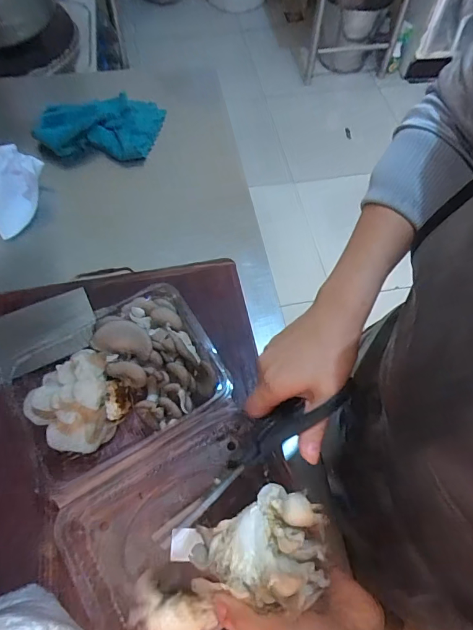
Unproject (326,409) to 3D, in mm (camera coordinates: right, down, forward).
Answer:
(71, 75, 330)

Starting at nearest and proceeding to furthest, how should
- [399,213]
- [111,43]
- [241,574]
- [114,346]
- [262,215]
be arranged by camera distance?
[241,574]
[399,213]
[114,346]
[111,43]
[262,215]

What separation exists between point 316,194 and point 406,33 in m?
0.93

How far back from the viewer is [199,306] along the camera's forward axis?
0.56 metres

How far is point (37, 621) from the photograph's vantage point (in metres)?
0.33

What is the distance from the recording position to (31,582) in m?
0.41

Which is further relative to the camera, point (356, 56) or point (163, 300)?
point (356, 56)

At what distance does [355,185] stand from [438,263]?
68.51 inches

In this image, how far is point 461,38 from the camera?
1964mm

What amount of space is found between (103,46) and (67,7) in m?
0.12

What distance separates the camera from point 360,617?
0.952ft

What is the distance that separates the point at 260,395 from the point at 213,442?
13.0 cm

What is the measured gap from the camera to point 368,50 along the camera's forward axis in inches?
80.33

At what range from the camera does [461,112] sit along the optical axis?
34.6 centimetres

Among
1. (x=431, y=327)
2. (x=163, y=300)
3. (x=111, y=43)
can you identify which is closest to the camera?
(x=431, y=327)

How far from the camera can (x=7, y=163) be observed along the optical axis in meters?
0.65

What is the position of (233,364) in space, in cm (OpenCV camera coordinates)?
(-0.4, 6.4, 53.7)

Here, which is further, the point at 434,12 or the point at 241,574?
the point at 434,12

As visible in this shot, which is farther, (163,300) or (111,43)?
(111,43)

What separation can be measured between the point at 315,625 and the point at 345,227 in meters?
1.83

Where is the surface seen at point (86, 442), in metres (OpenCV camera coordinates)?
(-0.160, 0.136, 0.447)

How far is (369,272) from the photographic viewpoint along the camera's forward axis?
0.35 meters

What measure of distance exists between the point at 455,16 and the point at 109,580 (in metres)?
2.44
